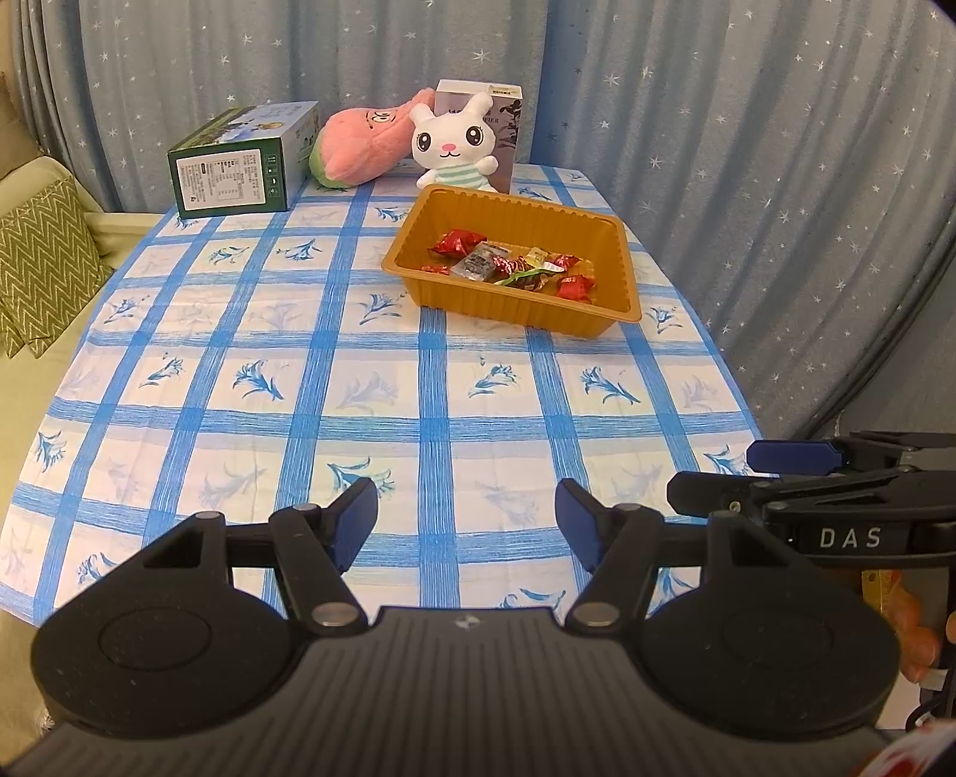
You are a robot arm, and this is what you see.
how far is it the small red foil candy at (456, 244) to the orange tray at (515, 222)
=> approx. 10.0 centimeters
For a two-finger grasp, how wide is the orange tray?
=> approx. 27.2 centimeters
Looking at this photo, what's the depth of the orange tray?
=> approx. 57.8 centimeters
Looking at this photo, what's the depth of the small red foil candy at (456, 244)?
=> approx. 53.9 centimeters
